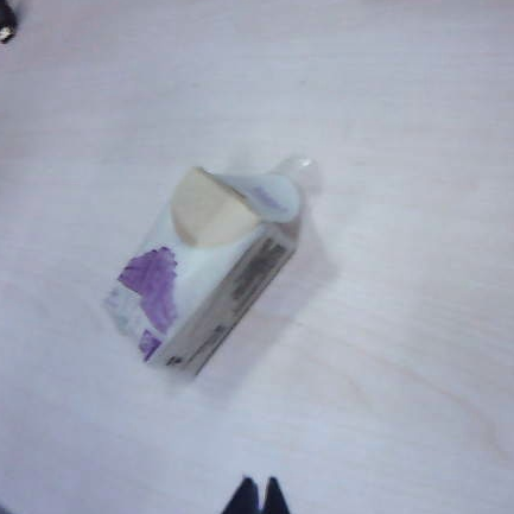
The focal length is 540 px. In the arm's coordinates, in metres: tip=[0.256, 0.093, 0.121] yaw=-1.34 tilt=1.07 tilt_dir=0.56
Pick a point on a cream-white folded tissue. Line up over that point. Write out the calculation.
Cream-white folded tissue: pixel (210, 208)
Where the gripper would land: (435, 509)
Error right in the image: about -0.074 m
Error up in the image: about 0.110 m
Image right, in the arm's axes = (cos(yaw), sin(yaw)) = (cos(-1.34), sin(-1.34)) = (0.229, -0.973)
Image up, in the arm's axes = (-sin(yaw), cos(yaw)) = (0.973, 0.229)
Move = error right * image right + error up * image up = -0.074 * (0.229, -0.973) + 0.110 * (0.973, 0.229) = (0.090, 0.097) m
New position = tip + move = (0.256, 0.093) + (0.090, 0.097) = (0.346, 0.190) m
Length of the move = sqrt(0.090^2 + 0.097^2) = 0.132 m
Already lined up (within 0.02 m)? 0.132 >= 0.02, so no
